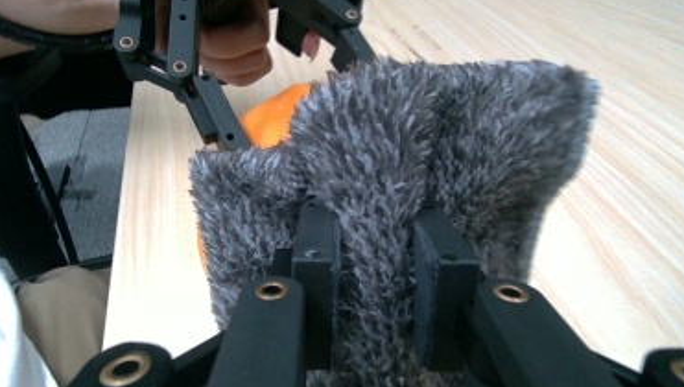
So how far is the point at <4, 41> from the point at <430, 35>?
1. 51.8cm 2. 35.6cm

2. 35.6cm

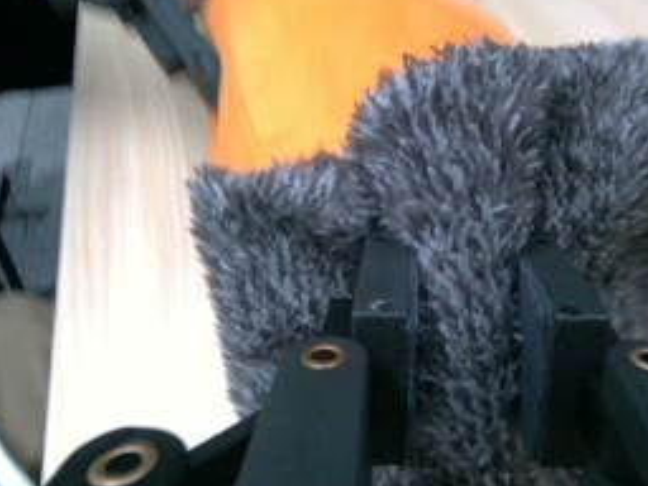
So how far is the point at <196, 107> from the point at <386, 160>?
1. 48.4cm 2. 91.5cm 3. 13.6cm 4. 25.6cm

4. 25.6cm

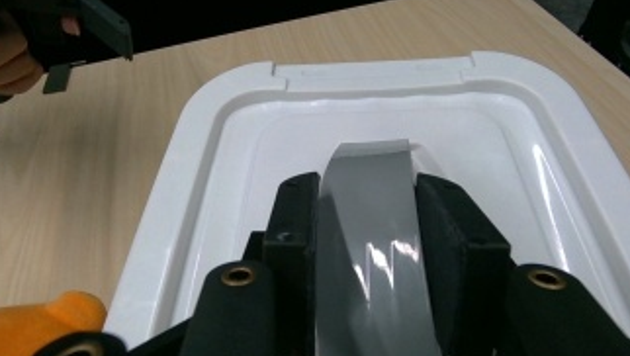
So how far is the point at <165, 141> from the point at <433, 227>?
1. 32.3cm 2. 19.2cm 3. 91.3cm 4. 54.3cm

1. 32.3cm

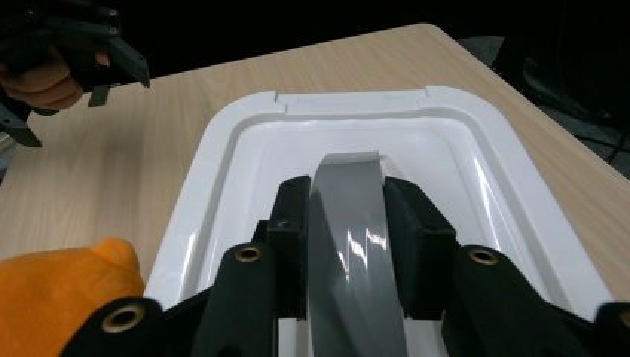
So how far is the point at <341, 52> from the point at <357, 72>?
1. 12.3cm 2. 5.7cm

2. 5.7cm

